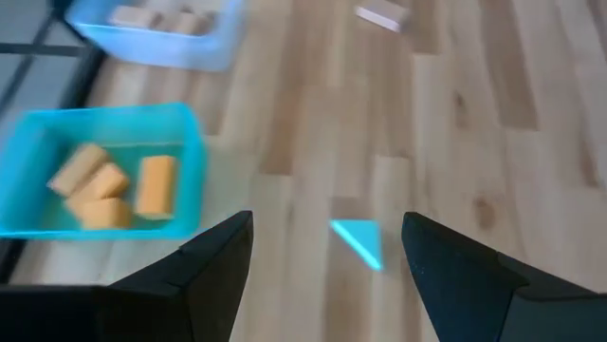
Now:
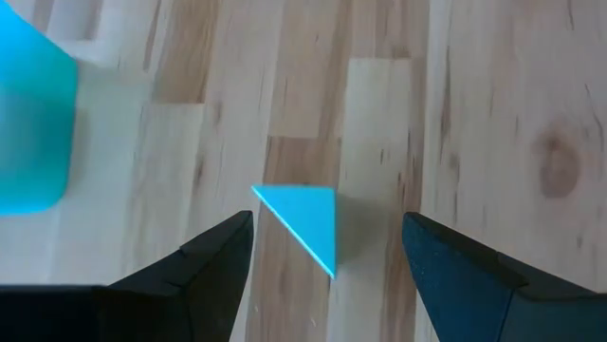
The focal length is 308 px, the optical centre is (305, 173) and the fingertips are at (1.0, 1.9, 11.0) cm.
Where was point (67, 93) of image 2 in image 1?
[205, 166]
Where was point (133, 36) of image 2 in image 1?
[245, 135]
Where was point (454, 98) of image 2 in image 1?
[431, 179]
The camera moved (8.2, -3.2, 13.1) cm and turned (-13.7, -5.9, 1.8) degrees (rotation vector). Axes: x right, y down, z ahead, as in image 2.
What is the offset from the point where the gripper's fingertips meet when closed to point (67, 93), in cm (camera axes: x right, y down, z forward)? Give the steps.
Same point in image 1: (205, 166)
Lens distortion: small
Without the rotation = (205, 166) rotated by (13.7, 5.9, -1.8) degrees = (235, 94)
Shift in x = 235 - 67 = 168 px
Pixels from centre = 235 - 305 = -70 px
Depth = (focal length · move right - pixels from centre · move ahead) / shift = (308 · 8.2 - (-70) · 13.1) / 168 = (2525.6 - (-917)) / 168 = 3442.6 / 168 = 20.5 cm
Right of the camera ≈ -16.1 cm
Down from the camera ≈ -5.4 cm
Offset = (right, down, depth) - fingertips = (-16.1, -5.4, 20.5) - (1.0, 1.9, 11.0) = (-17.1, -7.3, 9.5) cm
Is that point where the fingertips would close? no
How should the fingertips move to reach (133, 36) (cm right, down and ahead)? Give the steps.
Same point in image 1: (245, 135)
Lens distortion: small
Without the rotation = (245, 135) rotated by (13.7, 5.9, -1.8) degrees = (273, 59)
Shift in x = 273 - 133 = 140 px
Pixels from centre = 273 - 305 = -32 px
Depth = (focal length · move right - pixels from centre · move ahead) / shift = (308 · 8.2 - (-32) · 13.1) / 140 = (2525.6 - (-419.2)) / 140 = 2944.8 / 140 = 21.0 cm
Right of the camera ≈ -11.9 cm
Down from the camera ≈ -9.5 cm
Offset = (right, down, depth) - fingertips = (-11.9, -9.5, 21.0) - (1.0, 1.9, 11.0) = (-12.9, -11.4, 10.0) cm
Is that point where the fingertips would close? no
